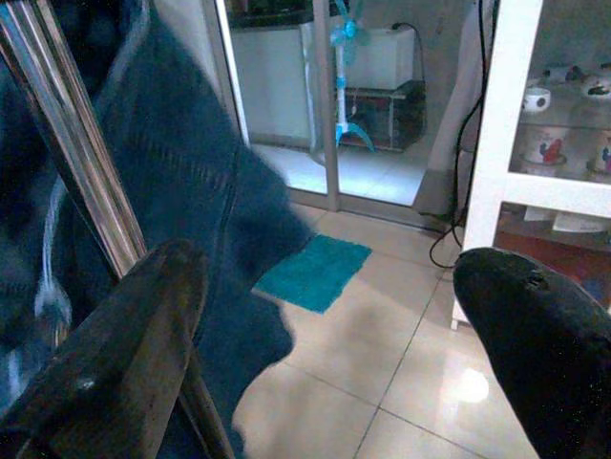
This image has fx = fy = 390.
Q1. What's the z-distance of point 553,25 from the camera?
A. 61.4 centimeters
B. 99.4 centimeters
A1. A. 61.4 centimeters

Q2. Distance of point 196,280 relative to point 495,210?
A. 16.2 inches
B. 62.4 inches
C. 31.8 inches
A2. C. 31.8 inches

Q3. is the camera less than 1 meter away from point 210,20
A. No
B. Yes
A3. A. No

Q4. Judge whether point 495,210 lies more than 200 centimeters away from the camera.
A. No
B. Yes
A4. A. No

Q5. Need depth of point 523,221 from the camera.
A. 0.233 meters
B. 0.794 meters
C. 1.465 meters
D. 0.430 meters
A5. B. 0.794 meters

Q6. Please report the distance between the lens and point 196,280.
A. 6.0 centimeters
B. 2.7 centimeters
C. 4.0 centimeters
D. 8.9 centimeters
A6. D. 8.9 centimeters

